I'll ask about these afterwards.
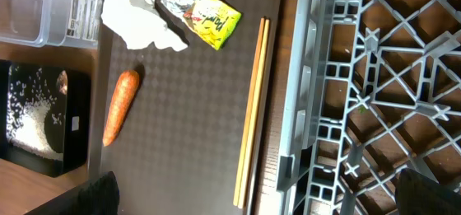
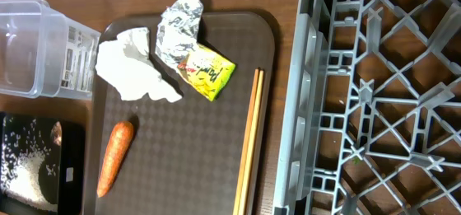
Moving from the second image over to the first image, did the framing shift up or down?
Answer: down
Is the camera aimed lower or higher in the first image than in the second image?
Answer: lower
